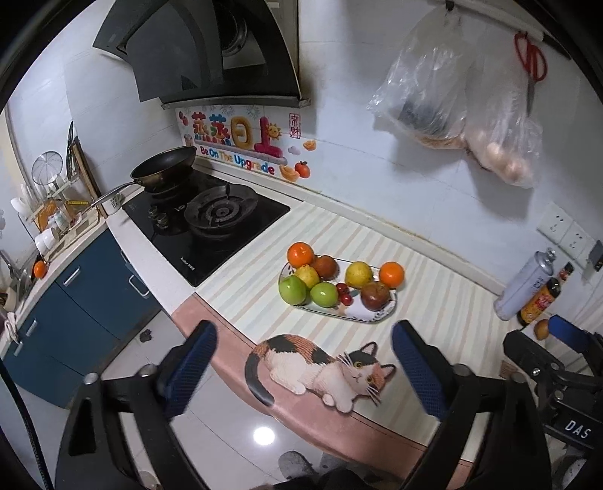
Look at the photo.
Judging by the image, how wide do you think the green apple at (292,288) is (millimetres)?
~54 millimetres

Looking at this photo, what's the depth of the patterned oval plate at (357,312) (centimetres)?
~49.7 centimetres

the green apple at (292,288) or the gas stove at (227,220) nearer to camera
The green apple

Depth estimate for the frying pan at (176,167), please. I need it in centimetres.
~74.5 centimetres

